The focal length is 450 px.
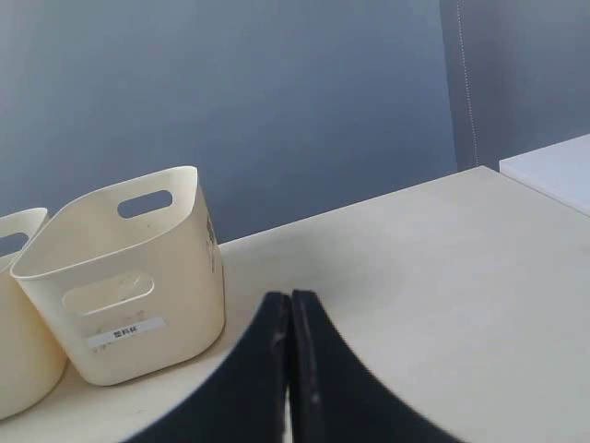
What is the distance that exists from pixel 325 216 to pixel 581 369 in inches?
15.55

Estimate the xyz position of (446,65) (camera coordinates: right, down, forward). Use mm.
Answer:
(319, -286, 952)

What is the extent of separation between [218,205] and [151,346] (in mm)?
565

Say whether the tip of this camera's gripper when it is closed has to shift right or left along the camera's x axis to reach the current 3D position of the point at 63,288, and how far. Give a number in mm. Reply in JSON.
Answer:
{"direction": "left", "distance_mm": 199}

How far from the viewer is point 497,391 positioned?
0.340 m

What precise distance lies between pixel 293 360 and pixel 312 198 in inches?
36.33

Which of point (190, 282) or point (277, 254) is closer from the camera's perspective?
point (190, 282)

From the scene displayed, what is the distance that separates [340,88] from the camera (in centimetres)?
94.1

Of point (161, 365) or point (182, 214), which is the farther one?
point (182, 214)

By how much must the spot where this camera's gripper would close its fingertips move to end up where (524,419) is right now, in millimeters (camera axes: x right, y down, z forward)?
(159, 117, 194)

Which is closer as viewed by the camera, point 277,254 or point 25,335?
point 25,335

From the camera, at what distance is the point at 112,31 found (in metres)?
0.850

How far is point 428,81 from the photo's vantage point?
3.142 ft

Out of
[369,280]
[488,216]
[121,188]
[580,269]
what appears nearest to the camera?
[580,269]

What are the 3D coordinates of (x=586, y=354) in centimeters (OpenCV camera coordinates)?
(22.3, 11.5, 34.8)

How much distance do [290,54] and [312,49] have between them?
0.044 m

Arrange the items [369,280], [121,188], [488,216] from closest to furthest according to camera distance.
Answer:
1. [369,280]
2. [488,216]
3. [121,188]

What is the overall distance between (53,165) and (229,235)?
0.380 m

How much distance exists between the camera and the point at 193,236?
0.440m

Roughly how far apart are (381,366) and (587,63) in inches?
24.42

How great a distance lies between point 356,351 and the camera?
41.4 cm

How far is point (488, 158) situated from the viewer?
95.8cm

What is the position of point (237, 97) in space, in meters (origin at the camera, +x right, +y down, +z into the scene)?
(-0.113, -0.213, 0.919)

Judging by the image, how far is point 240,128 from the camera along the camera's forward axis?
94.1cm

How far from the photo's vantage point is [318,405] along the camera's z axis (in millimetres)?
68

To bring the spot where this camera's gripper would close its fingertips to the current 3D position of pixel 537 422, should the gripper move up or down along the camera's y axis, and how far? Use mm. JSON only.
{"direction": "down", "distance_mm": 117}

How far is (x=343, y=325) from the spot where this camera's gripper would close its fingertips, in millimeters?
347
